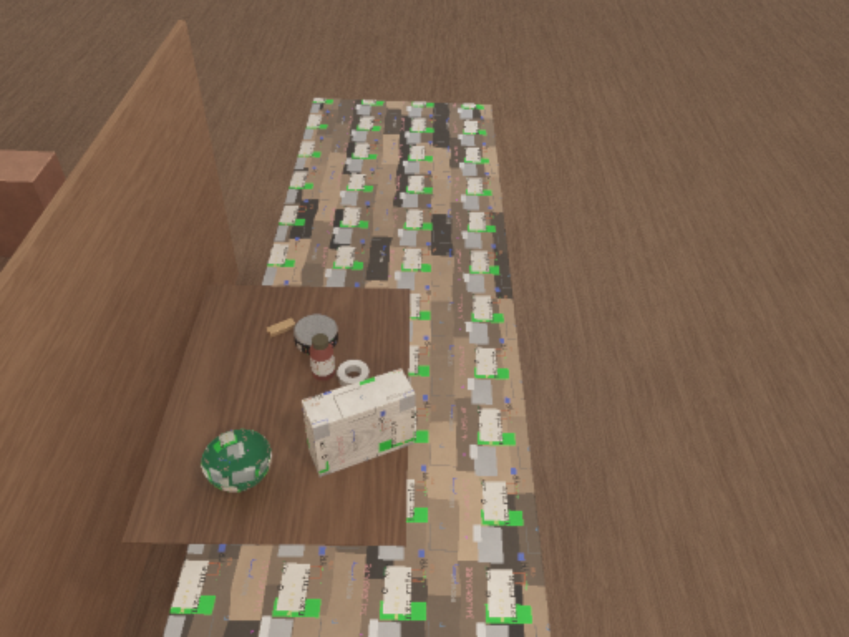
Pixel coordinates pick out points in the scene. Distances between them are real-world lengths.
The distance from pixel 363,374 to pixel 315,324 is 15 centimetres.
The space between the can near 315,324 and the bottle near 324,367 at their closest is 2 centimetres.
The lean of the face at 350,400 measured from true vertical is 90 deg.
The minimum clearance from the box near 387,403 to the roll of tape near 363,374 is 9 centimetres.
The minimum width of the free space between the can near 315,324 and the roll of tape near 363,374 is 5 centimetres.
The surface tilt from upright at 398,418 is 0 deg.
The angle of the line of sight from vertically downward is 45 deg.
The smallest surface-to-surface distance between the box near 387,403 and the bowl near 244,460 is 6 centimetres.
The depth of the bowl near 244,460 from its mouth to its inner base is 5 centimetres.
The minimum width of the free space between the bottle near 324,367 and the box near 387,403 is 14 centimetres.
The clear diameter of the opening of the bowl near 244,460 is 11 centimetres.
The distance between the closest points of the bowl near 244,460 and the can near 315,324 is 22 centimetres.
